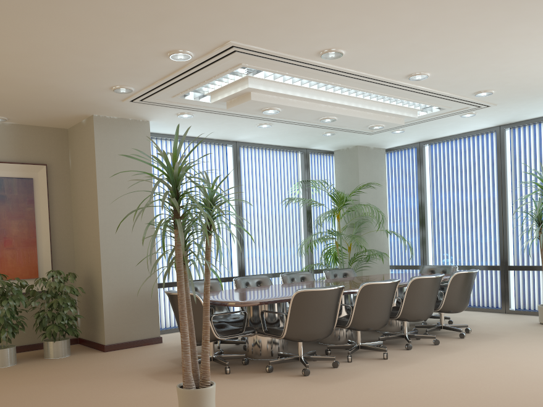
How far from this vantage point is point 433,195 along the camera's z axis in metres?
10.1

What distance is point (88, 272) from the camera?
7.21 m

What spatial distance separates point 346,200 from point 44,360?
5382mm

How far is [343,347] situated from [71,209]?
4.26m

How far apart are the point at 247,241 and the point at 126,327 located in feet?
9.84

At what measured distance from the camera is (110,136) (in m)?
7.15

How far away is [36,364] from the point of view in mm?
6202

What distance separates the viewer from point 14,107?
6522mm

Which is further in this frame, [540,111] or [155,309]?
[540,111]

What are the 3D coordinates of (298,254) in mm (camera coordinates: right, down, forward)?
(505, 955, 10106)

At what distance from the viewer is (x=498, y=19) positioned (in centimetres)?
468

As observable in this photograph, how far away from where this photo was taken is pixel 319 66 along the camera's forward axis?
18.4 feet

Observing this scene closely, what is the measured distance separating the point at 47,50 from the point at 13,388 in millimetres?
3167

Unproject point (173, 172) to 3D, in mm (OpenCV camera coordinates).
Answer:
(-603, -191, 3363)

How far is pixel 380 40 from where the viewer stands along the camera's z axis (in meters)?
5.00

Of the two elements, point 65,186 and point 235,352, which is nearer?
point 235,352

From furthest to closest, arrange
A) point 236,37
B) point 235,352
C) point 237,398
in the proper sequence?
point 235,352, point 236,37, point 237,398

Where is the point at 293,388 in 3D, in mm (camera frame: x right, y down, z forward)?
(200, 1644, 4726)

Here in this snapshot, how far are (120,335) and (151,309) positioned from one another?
1.81ft

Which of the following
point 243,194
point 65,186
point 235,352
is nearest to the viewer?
point 235,352

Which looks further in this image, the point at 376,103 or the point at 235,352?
the point at 376,103

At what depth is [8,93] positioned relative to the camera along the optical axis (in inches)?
234

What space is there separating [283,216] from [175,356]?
413 centimetres
